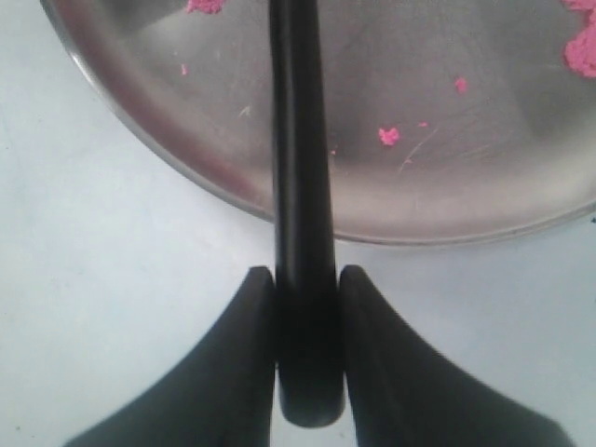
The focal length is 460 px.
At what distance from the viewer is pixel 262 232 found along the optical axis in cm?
17.3

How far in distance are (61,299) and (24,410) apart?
0.051 m

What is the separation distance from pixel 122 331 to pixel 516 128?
0.538 ft

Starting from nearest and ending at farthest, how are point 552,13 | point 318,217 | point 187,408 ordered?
point 187,408
point 318,217
point 552,13

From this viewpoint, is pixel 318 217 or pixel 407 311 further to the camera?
pixel 407 311

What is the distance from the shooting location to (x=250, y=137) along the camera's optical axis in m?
0.165

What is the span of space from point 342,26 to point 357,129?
3.5 centimetres

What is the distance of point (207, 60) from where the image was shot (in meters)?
0.163

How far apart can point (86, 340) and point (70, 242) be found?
0.129 ft

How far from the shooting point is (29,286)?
0.182 m

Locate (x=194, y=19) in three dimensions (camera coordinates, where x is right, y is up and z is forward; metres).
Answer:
(-0.036, 0.065, 0.161)

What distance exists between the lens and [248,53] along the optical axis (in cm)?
16.2

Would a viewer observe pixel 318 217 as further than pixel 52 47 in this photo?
No

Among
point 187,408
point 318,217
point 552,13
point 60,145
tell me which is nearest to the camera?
point 187,408

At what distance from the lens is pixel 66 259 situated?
0.590 ft

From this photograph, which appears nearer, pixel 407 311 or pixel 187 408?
pixel 187 408

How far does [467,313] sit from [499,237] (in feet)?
0.110

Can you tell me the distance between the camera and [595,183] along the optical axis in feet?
0.506

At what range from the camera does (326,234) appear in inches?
4.49

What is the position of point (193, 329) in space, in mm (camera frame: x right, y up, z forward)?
(-40, -49, 179)

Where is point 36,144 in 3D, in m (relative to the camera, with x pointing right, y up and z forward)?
(-0.098, 0.022, 0.175)

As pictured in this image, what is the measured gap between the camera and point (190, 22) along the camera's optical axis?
161 millimetres

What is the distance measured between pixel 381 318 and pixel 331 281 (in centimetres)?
2.1
